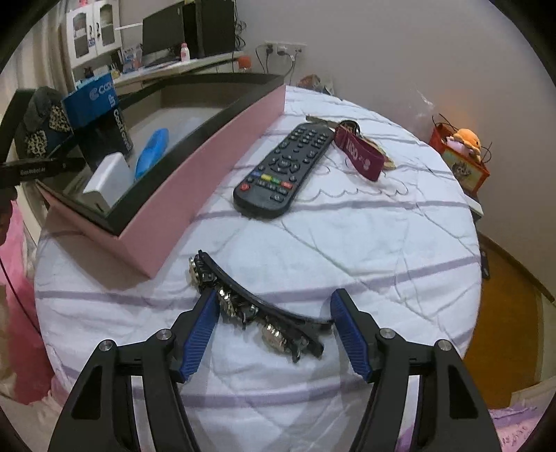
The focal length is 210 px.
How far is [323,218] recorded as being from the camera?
0.153 metres

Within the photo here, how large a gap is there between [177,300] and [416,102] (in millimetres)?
1205

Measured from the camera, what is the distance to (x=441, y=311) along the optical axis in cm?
10.7

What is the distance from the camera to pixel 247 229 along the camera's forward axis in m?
0.147

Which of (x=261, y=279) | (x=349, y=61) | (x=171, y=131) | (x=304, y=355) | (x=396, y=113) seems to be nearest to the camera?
(x=304, y=355)

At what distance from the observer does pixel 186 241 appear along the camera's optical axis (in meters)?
0.140

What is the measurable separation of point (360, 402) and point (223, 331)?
0.081 m

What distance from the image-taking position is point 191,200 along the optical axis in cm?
14.4

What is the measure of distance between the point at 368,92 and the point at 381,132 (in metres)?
0.880

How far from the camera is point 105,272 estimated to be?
0.117 m

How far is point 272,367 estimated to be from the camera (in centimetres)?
9.1

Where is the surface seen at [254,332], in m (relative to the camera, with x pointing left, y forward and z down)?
(0.010, 0.102, 0.048)

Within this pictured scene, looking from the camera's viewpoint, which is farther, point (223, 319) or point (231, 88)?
point (231, 88)

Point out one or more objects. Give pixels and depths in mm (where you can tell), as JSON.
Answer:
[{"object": "orange plush toy", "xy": [467, 138]}, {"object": "black remote", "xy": [283, 170], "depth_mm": 169}, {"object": "black jewelled hair clip", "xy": [257, 306], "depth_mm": 105}]

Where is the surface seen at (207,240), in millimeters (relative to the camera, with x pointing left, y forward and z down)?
(45, 141, 2)

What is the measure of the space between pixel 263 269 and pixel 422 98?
1157 mm

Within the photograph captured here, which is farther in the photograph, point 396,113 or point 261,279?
point 396,113

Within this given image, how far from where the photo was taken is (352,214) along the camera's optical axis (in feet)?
0.515
